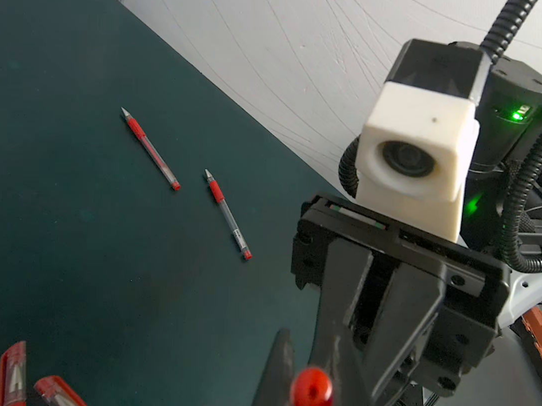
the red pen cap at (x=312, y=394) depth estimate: 7.0 centimeters
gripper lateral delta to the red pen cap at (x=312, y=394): Right: 0.1 centimeters
